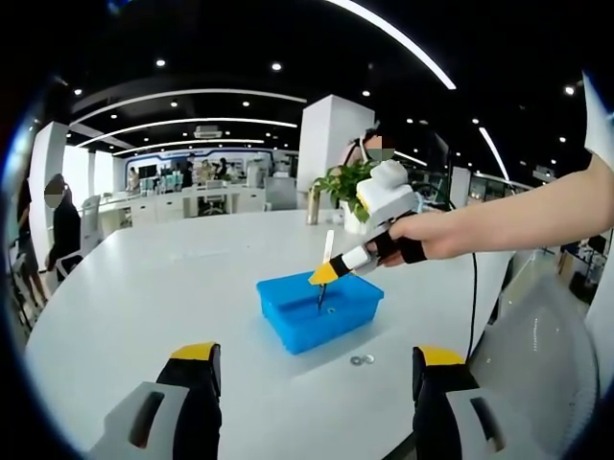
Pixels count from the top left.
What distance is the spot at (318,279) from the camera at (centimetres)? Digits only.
27.7
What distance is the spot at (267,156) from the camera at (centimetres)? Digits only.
470.8
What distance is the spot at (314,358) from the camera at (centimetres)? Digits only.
23.6
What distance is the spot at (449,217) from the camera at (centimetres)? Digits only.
19.4
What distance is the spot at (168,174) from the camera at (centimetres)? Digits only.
374.9
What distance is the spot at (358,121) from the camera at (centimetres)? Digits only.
282.6
